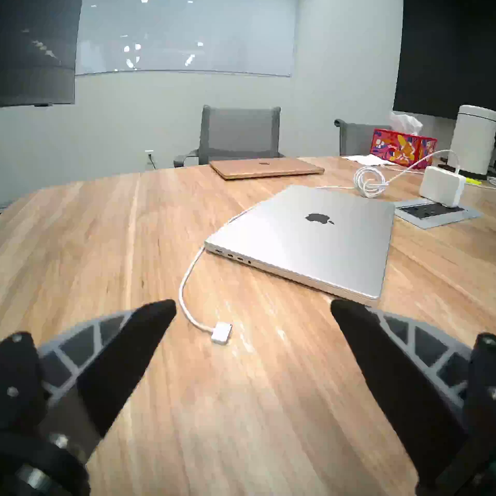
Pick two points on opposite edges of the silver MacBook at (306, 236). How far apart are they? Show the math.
Physical size ≈ 21.8 cm
Endpoints: (234, 220), (387, 255)
Size in the image = √((387 − 234)² + (255 − 220)²) = 157 px
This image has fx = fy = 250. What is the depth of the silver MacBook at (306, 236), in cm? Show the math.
Distance = focal length × physical size / size in the image = 250 × 21.8 / 157 = 34.7 cm
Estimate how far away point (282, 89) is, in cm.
240.1
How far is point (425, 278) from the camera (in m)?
0.295
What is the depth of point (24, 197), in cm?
54.0
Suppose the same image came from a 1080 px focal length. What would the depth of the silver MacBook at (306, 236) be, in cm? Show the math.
Distance = focal length × physical size / size in the image = 1080 × 21.8 / 157 = 150.0 cm
